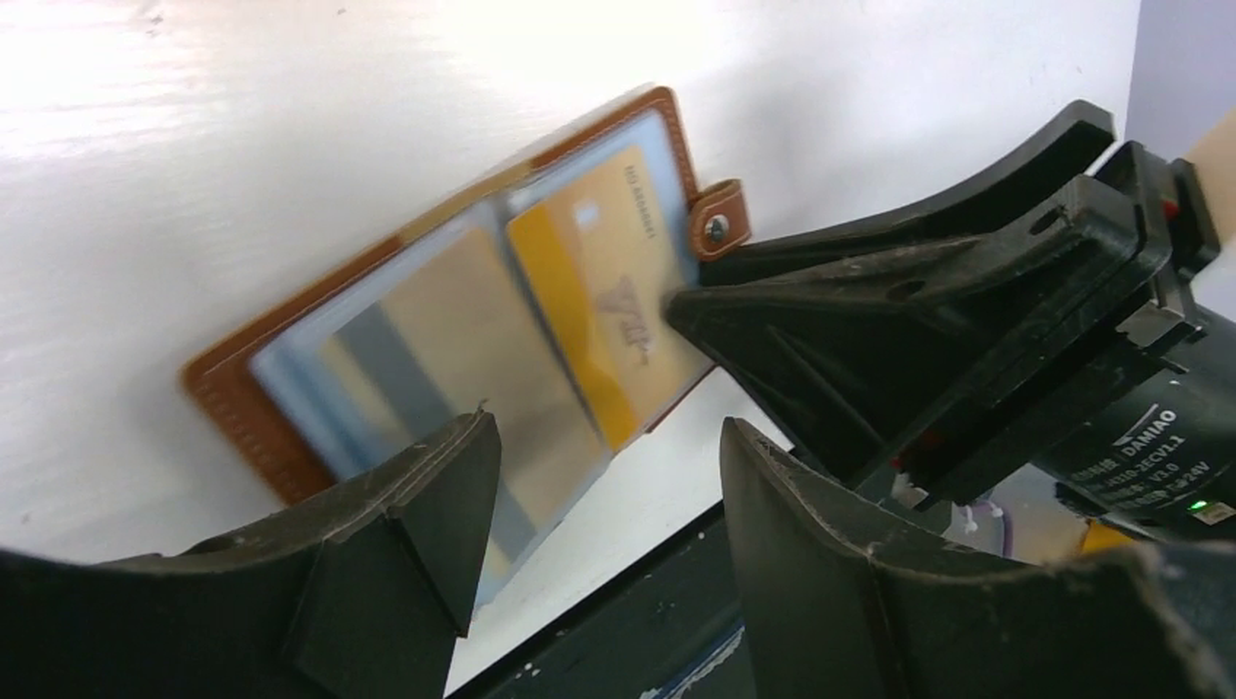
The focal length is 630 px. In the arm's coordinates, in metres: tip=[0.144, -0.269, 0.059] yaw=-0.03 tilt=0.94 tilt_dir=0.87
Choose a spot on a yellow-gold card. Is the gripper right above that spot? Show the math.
Yellow-gold card: at (593, 248)
Spot straight below the gripper: (514, 390)
Offset right in the image ≈ 0.029 m
Offset up in the image ≈ 0.040 m
Image right, in the arm's axes = (cos(yaw), sin(yaw)) = (cos(-0.03), sin(-0.03)) = (1.000, -0.030)
Image up, in the arm's axes = (-sin(yaw), cos(yaw)) = (0.030, 1.000)
Move = offset right × image right + offset up × image up = 0.029 × (1.000, -0.030) + 0.040 × (0.030, 1.000) = (0.030, 0.039) m
Target = tip + move = (0.144, -0.269) + (0.030, 0.039) = (0.174, -0.230) m
Length of the move = √(0.030² + 0.039²) = 0.049 m
Lined up (within 0.02 m)? 0.049 ≥ 0.02, so no
